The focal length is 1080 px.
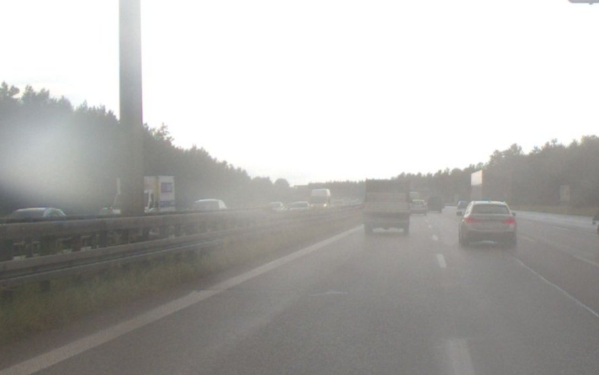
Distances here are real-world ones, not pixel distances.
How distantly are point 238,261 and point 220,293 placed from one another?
273 inches

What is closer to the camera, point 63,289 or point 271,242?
point 63,289

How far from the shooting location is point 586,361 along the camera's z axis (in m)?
10.4

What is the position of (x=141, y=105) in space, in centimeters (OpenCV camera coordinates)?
(-331, -165, 2358)

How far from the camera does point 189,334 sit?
40.7 feet

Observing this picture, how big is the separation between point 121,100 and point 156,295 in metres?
6.84

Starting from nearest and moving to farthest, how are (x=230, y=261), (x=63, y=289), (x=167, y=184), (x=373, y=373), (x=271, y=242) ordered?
(x=373, y=373)
(x=63, y=289)
(x=230, y=261)
(x=271, y=242)
(x=167, y=184)

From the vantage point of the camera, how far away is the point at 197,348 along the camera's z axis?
1160 centimetres

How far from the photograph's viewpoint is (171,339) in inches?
478

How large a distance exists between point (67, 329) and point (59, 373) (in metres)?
2.92

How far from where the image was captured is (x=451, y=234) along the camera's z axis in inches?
1327

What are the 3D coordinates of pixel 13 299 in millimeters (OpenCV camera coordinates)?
(-3528, 1336, 14007)

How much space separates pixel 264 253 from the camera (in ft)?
96.6

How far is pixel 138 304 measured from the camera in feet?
53.6

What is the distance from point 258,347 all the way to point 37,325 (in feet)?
8.81

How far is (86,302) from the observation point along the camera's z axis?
14655mm

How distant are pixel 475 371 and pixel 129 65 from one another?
50.4 ft

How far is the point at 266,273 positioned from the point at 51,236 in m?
8.18

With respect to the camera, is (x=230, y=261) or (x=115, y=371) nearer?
(x=115, y=371)

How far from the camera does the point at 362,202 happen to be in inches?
1782

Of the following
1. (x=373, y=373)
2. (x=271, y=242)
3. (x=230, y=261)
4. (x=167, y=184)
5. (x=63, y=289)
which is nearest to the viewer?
(x=373, y=373)

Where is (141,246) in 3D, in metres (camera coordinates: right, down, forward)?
(-3.21, 1.16, 22.77)

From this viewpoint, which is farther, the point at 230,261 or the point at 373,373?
the point at 230,261
